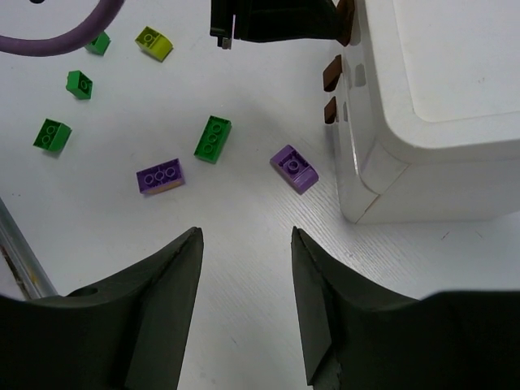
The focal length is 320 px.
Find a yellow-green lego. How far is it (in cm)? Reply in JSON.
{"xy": [152, 42], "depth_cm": 49.0}
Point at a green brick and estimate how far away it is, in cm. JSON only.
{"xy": [217, 129], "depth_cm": 45.6}
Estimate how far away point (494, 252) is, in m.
0.370
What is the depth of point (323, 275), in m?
0.090
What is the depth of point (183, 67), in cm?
49.6
